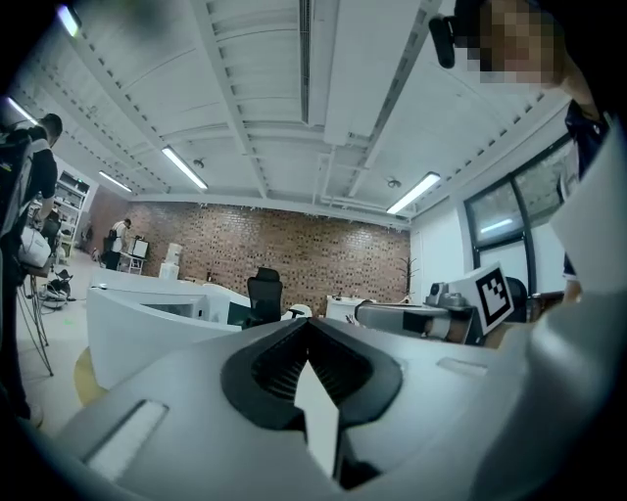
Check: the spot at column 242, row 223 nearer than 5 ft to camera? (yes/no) No
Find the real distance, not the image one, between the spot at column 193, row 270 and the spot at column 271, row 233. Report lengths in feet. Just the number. 6.6
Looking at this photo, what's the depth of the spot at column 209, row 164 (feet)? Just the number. 7.9
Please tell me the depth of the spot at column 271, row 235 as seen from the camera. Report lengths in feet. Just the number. 10.0
